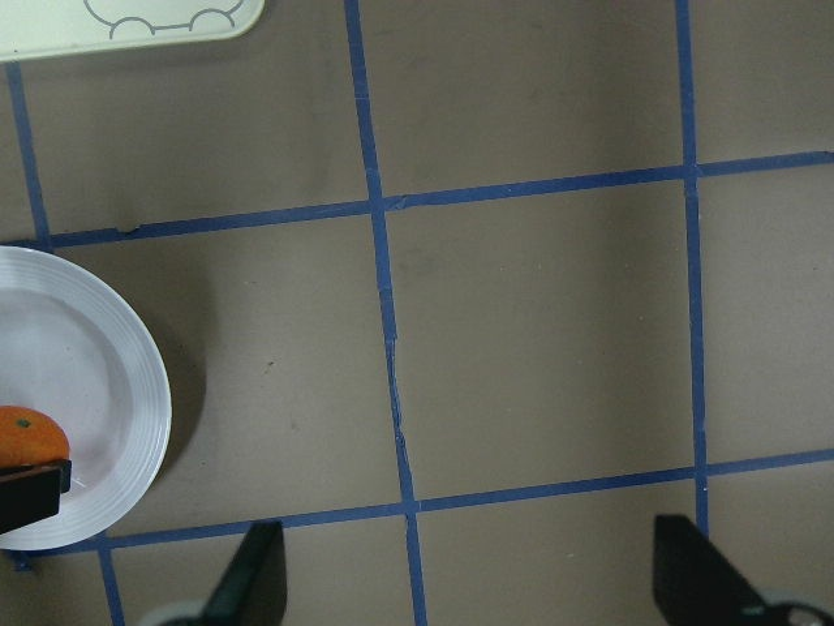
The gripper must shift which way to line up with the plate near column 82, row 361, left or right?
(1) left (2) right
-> (1) left
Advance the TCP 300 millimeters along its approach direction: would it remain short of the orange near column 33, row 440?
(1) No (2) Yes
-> (1) No
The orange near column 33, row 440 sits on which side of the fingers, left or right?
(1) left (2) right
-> (1) left
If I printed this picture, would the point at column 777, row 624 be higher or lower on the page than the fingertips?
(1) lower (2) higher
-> (1) lower
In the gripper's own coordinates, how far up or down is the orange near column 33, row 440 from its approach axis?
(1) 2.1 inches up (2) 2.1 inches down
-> (2) 2.1 inches down
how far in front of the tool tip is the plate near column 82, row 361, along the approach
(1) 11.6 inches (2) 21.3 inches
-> (1) 11.6 inches
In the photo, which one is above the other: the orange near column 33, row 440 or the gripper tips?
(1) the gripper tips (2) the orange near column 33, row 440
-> (2) the orange near column 33, row 440
